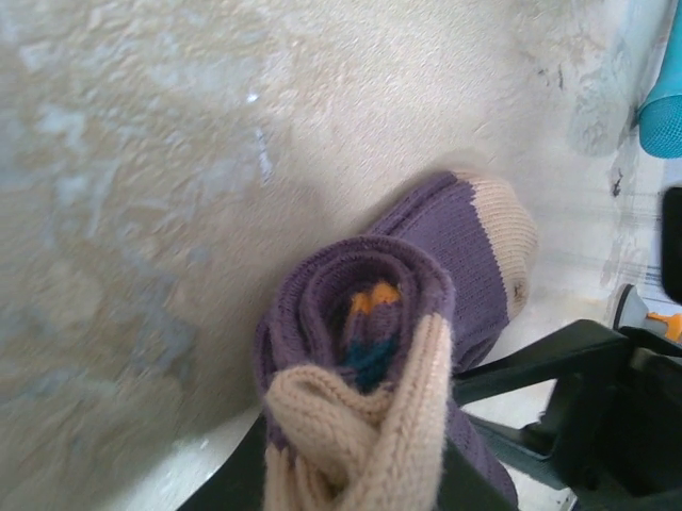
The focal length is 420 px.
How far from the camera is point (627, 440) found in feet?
0.449

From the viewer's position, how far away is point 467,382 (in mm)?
140

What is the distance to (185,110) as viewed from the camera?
0.078m

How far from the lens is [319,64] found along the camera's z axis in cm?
9.8

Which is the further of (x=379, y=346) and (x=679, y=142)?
(x=679, y=142)

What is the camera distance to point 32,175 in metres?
0.063

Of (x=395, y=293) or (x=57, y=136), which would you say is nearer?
(x=57, y=136)

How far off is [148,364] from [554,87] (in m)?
0.214

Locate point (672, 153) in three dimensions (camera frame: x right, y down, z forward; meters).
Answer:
(0.257, -0.076, 0.314)

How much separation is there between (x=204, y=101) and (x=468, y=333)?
110 millimetres

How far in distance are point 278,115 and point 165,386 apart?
0.205 ft

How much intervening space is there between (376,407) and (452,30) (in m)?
0.123

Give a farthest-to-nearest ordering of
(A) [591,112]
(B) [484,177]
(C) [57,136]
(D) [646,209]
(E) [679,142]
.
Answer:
(D) [646,209] > (E) [679,142] > (A) [591,112] > (B) [484,177] > (C) [57,136]

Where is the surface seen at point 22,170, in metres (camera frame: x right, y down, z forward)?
(-0.047, -0.012, 0.062)

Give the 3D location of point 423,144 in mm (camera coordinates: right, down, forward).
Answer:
(28, -35, 132)

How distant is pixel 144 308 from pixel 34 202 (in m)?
0.026

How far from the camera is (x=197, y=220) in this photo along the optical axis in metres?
0.083

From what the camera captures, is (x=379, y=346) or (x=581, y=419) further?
(x=581, y=419)

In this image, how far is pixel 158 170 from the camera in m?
0.076

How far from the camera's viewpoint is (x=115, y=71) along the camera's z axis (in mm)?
68

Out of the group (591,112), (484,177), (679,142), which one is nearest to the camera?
(484,177)

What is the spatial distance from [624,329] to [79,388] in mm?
180

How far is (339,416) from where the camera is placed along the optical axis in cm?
6.2
